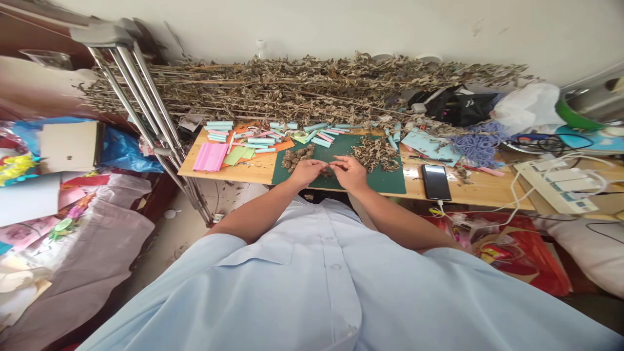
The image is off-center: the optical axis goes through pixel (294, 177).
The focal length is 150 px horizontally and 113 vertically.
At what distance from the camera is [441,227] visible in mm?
712

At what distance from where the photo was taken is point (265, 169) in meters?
0.544

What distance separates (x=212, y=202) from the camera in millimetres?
1211

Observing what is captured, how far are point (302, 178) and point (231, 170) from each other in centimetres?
27.9

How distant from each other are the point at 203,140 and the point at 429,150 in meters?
0.838

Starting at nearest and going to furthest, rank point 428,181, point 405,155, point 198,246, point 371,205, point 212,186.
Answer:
point 198,246, point 371,205, point 428,181, point 405,155, point 212,186

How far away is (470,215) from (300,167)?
3.432 feet

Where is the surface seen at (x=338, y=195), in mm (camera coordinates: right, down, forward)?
(189, 102, 669)

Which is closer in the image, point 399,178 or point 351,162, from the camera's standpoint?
point 351,162

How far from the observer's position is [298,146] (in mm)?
571

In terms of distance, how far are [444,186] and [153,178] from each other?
4.915 ft

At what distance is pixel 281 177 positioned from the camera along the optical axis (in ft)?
1.723

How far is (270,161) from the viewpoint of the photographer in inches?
21.98

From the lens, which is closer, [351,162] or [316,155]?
[351,162]

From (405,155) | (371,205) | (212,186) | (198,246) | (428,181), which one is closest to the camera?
(198,246)

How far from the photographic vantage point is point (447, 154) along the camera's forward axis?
1.833 ft

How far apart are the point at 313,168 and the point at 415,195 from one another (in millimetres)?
368

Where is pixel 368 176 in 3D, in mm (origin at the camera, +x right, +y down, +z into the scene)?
(256, -3, 537)

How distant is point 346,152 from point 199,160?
1.735 ft

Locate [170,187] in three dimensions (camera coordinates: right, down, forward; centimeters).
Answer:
(-92.6, 10.6, 115.4)

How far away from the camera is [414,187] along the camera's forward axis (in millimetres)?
522

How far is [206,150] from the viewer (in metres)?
0.563

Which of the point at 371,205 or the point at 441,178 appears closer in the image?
the point at 371,205
